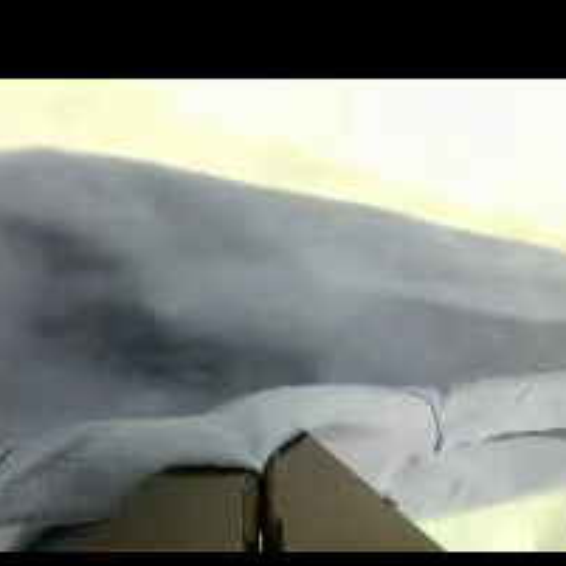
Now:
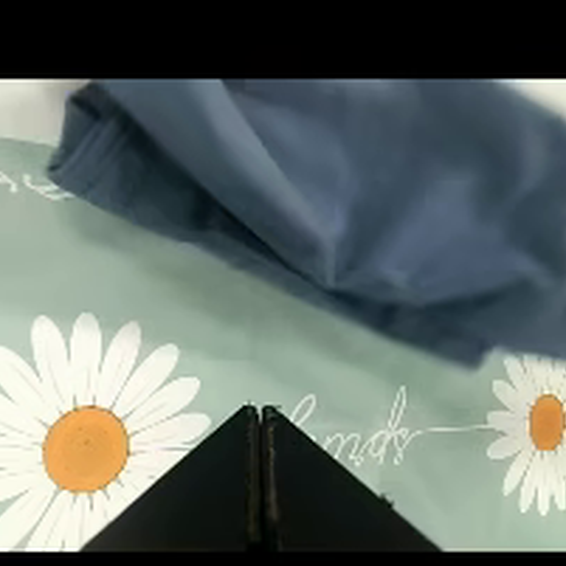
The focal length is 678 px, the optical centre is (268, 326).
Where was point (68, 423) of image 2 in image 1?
out of view
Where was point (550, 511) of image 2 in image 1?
out of view
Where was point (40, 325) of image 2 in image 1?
out of view
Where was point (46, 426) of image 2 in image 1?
out of view
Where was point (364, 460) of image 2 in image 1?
out of view
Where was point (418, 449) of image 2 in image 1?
out of view
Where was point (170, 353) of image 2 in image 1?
out of view
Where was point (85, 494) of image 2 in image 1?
out of view
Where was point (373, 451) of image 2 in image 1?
out of view
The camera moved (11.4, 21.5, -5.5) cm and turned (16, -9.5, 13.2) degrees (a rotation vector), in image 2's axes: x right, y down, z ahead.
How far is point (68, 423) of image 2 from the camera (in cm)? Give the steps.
Match in image 1: out of view, so can't triangulate
Estimated depth ≈ 29.5 cm
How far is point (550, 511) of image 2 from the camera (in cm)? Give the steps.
Match in image 1: out of view, so can't triangulate
Estimated depth ≈ 46.3 cm
